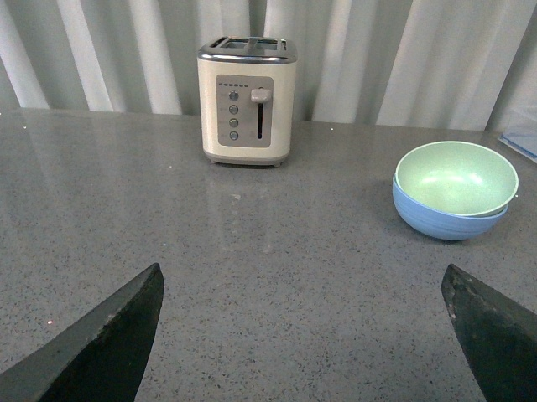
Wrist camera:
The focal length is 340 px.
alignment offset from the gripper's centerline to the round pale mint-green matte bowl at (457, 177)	right: 251 millimetres, then down: 125 millimetres
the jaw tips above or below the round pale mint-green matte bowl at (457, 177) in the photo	below
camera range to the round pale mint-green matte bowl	454 millimetres
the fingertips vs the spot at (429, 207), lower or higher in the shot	lower
